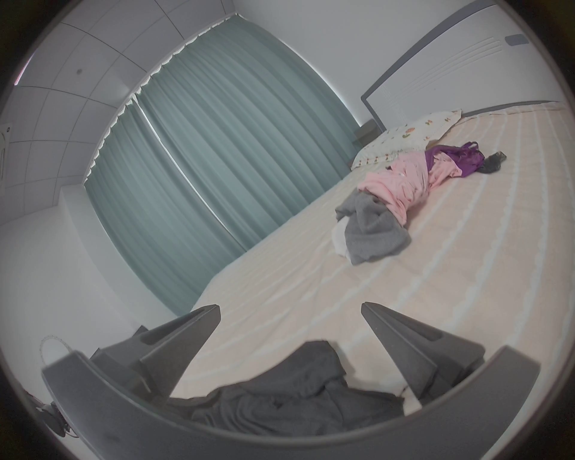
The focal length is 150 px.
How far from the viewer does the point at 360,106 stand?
1.060 meters

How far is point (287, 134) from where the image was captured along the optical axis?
4.249ft

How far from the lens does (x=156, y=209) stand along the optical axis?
1.407 meters

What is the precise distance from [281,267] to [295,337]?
307 millimetres

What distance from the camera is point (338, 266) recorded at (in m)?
0.336

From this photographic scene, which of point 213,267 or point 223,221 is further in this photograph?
point 213,267

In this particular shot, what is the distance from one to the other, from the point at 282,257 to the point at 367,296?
1.380ft

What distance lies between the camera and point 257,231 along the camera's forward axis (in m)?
1.513

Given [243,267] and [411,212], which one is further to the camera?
[243,267]

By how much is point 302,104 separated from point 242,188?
1.018 meters

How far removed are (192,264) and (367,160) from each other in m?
1.957

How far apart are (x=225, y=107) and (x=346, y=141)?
123.3 cm

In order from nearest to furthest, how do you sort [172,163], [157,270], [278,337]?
[278,337] → [172,163] → [157,270]

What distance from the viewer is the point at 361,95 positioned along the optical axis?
942mm

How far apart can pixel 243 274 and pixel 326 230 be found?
49.0 centimetres

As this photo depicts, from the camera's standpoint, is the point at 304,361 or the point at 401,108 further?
the point at 401,108

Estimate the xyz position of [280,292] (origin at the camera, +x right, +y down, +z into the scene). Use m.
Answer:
(-0.019, 0.170, 0.406)

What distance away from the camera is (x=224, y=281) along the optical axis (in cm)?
93.7

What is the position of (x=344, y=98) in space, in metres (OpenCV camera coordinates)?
(0.549, -1.250, 1.140)

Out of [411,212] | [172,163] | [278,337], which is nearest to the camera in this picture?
[278,337]

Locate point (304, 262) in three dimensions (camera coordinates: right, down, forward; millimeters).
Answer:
(53, 98, 462)

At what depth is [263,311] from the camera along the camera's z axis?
379 millimetres

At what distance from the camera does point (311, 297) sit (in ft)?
1.024
